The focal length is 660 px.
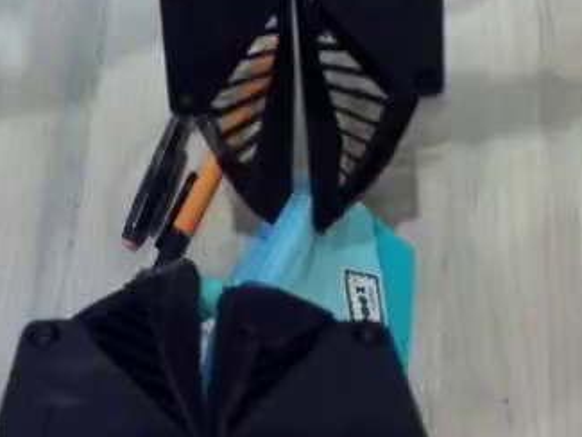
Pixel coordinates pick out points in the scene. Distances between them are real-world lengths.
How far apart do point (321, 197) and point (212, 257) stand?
0.342ft

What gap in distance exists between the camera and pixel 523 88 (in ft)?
1.121

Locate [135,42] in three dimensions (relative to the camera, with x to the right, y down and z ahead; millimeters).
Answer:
(-87, -99, 361)

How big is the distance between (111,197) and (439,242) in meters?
0.165

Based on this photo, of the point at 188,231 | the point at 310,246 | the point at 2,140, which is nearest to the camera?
the point at 310,246

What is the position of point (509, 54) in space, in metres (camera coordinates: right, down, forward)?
(0.108, -0.082, 0.347)

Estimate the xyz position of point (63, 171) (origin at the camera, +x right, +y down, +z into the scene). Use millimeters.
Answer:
(-122, -26, 340)

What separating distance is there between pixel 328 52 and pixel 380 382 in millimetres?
120

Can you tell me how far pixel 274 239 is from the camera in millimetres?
234

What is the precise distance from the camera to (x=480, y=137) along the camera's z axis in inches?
13.21

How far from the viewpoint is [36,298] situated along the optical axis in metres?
0.321

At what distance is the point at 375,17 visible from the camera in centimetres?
20.5

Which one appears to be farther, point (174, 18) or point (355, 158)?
point (355, 158)

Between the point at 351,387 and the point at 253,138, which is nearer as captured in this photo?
the point at 351,387

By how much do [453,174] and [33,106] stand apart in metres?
0.226

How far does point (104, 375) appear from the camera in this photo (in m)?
0.131

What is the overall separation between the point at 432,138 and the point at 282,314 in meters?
0.201

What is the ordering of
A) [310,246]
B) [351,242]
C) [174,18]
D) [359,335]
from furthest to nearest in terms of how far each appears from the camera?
[351,242] > [310,246] > [174,18] > [359,335]

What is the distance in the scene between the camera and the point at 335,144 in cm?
22.8

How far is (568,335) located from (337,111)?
158mm

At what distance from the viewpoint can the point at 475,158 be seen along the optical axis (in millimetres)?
333

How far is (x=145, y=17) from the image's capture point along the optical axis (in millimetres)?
365

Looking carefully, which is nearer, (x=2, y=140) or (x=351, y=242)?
(x=351, y=242)
